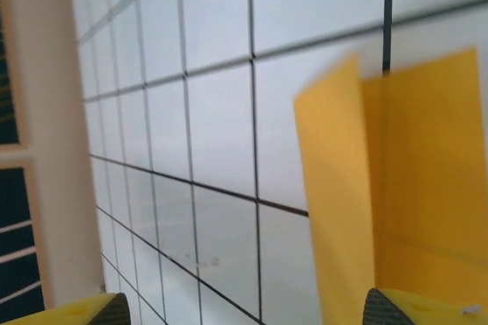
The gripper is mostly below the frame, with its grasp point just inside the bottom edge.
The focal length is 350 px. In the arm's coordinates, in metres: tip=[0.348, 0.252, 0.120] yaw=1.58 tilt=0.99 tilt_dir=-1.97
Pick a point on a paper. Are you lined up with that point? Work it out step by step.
Paper: at (431, 169)
Spot straight below the gripper: (436, 237)
Offset right in the picture: about -0.003 m
Offset up in the picture: about 0.030 m
Picture right, in the arm's axes = (cos(yaw), sin(yaw)) = (cos(1.58), sin(1.58)) = (-0.009, 1.000)
Picture up, in the arm's axes = (-sin(yaw), cos(yaw)) = (-1.000, -0.009)
Move = offset right * picture right + offset up * picture up = -0.003 * (-0.009, 1.000) + 0.030 * (-1.000, -0.009) = (-0.030, -0.003) m
New position = tip + move = (0.348, 0.252) + (-0.030, -0.003) = (0.318, 0.249) m
Length of the move = sqrt((-0.030)^2 + (-0.003)^2) = 0.030 m
Lined up (within 0.02 m)? 0.030 >= 0.02, so no
